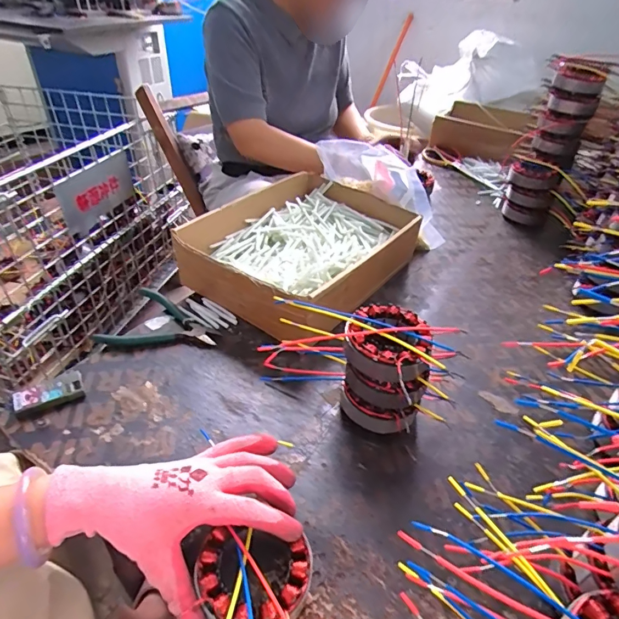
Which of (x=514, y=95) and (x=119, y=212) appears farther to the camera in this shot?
(x=514, y=95)

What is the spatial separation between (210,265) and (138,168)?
33.99 inches

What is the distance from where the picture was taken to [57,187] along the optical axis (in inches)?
37.24

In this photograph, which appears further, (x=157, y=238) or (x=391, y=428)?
(x=157, y=238)

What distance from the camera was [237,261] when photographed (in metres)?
0.63

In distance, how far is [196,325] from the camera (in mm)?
566

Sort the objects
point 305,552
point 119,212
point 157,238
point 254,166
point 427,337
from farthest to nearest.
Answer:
point 157,238 > point 119,212 > point 254,166 > point 427,337 > point 305,552

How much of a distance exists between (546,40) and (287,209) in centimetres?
154.9

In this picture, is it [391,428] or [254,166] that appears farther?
[254,166]

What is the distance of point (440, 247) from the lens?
0.78 metres

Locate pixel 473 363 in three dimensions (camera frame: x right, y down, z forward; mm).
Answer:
(216, 71, 570)

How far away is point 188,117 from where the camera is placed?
59.00 inches

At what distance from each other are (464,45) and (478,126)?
1.707 feet

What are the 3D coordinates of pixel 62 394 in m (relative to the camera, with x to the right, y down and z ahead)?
(-0.269, 0.093, 0.472)

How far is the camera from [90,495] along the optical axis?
313mm

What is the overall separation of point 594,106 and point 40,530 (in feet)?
3.36

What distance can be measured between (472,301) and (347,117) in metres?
0.65

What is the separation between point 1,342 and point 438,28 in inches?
68.84

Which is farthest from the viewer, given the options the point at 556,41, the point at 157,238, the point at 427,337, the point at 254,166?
the point at 556,41

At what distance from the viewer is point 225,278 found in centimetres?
56.7

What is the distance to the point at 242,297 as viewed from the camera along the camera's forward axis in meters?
0.57

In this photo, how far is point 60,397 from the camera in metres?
0.47

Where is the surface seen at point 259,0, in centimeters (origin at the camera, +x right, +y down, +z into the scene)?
(-10.0, -61.9, 86.5)
